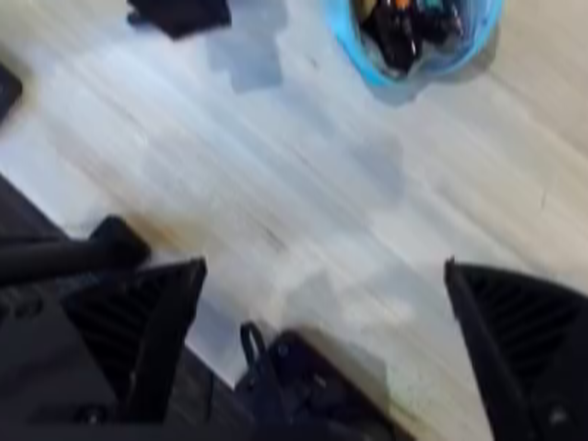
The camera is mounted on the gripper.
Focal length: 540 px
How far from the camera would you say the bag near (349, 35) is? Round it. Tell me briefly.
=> Estimated at 33 centimetres.
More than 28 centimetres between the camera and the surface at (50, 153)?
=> yes
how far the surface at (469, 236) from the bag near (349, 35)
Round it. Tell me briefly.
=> About 17 centimetres.
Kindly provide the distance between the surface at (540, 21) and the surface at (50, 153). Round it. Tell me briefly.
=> Close to 40 centimetres.
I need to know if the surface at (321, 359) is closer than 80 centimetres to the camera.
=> yes
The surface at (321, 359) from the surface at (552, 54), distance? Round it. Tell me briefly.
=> Best guess: 29 centimetres.
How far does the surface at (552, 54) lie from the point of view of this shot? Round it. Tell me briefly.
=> The camera is 39 centimetres from the surface at (552, 54).
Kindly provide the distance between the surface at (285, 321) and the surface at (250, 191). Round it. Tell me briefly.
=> They're about 11 centimetres apart.
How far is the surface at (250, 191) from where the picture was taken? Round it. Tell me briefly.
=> The surface at (250, 191) sits about 43 centimetres away.
